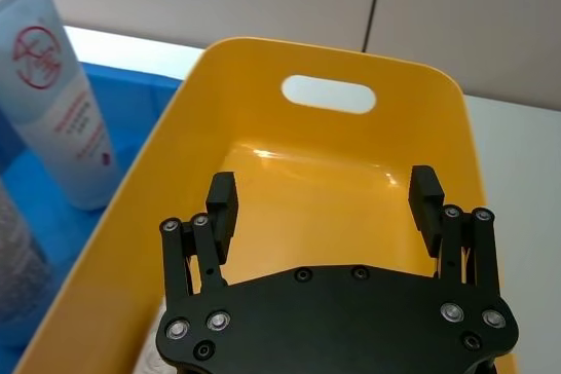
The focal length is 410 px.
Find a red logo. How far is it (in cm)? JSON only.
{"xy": [36, 51], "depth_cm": 22.9}
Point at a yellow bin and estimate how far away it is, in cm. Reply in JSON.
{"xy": [322, 173], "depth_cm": 36.3}
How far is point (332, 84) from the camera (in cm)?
46.1
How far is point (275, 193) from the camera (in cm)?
35.0
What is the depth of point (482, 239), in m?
0.143
